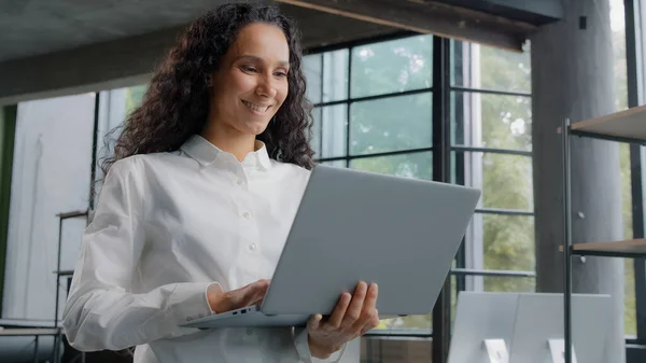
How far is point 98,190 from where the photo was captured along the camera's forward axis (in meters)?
1.55

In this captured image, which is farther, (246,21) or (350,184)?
(246,21)

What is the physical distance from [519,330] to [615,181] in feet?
5.93

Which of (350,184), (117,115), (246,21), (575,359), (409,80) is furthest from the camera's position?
(117,115)

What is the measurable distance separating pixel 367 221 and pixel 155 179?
39 cm

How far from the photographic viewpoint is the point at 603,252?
2.99m

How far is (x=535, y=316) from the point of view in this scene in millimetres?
2982

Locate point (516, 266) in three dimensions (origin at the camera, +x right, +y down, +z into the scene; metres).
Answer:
(1.26, 0.56, 5.58)

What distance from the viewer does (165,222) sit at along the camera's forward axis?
134 centimetres

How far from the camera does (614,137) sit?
10.4 feet

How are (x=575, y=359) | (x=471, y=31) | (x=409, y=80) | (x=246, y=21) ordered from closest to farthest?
(x=246, y=21) → (x=575, y=359) → (x=471, y=31) → (x=409, y=80)

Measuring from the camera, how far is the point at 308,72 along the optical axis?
20.9 ft

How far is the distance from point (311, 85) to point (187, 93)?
478 cm

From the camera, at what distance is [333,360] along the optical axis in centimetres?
140

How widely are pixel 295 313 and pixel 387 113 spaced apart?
482cm

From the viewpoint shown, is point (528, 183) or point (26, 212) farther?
point (26, 212)

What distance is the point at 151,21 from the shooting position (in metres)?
7.23

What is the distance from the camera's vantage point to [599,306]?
309cm

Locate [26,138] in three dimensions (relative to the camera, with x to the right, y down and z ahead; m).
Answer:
(-3.27, -0.47, 9.41)

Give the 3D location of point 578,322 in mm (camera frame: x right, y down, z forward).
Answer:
(909, 502, 3035)

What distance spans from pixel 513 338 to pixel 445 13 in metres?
2.45

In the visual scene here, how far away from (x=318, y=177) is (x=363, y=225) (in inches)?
4.8

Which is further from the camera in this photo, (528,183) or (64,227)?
(64,227)
